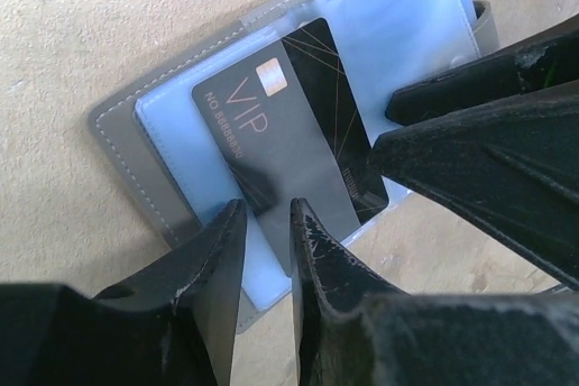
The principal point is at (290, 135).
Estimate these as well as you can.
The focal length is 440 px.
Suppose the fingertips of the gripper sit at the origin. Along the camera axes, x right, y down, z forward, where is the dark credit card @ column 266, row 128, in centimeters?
0.0, -2.7, 0.0

